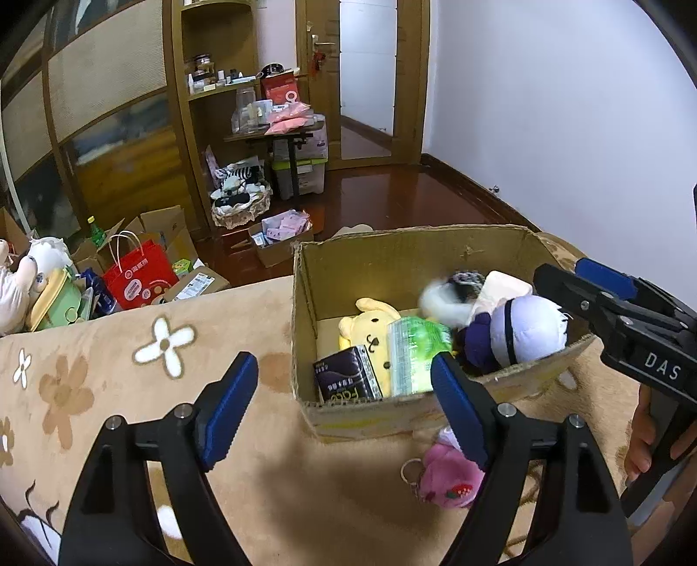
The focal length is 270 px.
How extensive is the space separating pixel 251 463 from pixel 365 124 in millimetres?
1985

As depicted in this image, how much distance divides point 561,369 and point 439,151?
1.959m

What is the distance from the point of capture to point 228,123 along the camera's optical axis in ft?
3.408

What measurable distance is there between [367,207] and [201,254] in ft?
2.955

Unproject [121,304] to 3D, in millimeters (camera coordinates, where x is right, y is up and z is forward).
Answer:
(-698, -65, 621)

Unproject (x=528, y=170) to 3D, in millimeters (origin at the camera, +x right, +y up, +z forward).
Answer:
(953, 591, 1063)

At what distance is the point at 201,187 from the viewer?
1.011 meters

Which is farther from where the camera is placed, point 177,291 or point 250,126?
point 250,126

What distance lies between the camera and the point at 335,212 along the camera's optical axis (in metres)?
1.382

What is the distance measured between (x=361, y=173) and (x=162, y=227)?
137.1 centimetres

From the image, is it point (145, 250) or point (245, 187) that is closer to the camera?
point (145, 250)

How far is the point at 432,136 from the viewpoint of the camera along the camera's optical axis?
1754mm

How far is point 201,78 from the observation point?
77.8cm

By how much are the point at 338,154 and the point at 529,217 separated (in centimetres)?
130.8

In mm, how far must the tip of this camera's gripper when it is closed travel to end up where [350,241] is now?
123

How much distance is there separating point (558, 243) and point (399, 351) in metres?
0.511

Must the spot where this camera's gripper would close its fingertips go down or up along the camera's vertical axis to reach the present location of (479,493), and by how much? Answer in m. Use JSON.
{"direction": "down", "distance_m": 0.017}

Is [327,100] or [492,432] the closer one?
[492,432]

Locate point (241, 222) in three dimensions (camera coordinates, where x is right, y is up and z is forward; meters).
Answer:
(-0.436, 0.260, 1.049)

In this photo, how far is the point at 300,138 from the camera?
1.100m

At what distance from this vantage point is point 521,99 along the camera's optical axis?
90.6 cm

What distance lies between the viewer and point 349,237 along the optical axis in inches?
8.96

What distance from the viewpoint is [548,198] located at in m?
1.000

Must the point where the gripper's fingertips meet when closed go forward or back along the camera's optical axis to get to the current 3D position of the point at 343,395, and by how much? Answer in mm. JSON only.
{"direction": "forward", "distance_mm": 67}

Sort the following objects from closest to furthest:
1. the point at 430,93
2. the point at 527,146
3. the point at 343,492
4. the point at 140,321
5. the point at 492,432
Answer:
1. the point at 492,432
2. the point at 343,492
3. the point at 140,321
4. the point at 527,146
5. the point at 430,93

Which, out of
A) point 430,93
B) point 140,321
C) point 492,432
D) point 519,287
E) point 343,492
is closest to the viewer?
point 492,432

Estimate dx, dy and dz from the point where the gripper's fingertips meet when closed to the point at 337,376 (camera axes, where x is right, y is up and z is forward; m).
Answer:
(-0.005, -0.037, 0.071)
